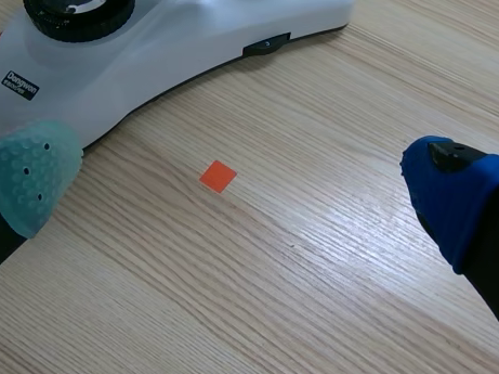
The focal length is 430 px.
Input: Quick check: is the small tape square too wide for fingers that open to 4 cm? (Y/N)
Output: N
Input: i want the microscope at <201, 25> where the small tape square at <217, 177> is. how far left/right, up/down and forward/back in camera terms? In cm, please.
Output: 1.0 cm to the right, 10.5 cm down, 0.7 cm forward
